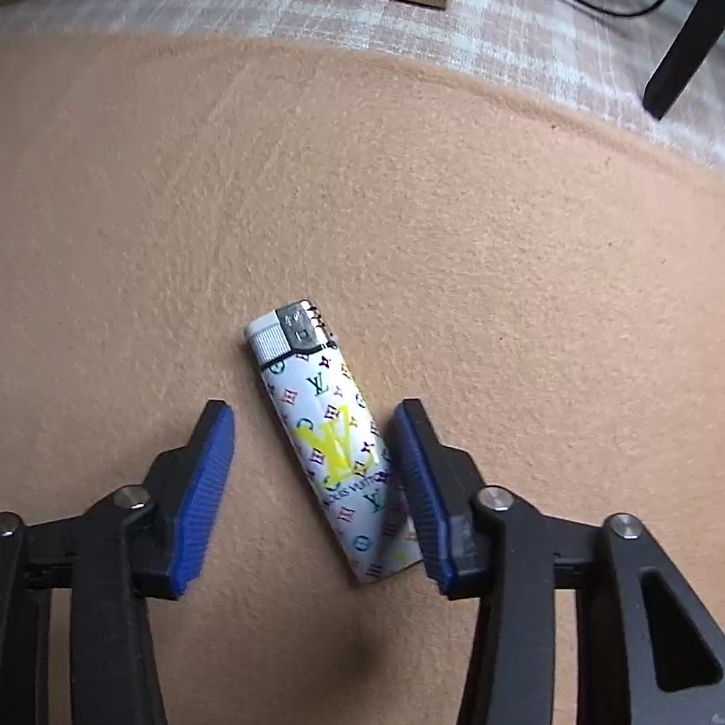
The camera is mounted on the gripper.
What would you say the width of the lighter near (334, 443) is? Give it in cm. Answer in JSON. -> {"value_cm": 2.3}
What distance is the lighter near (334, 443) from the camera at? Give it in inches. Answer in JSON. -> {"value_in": 4.6}
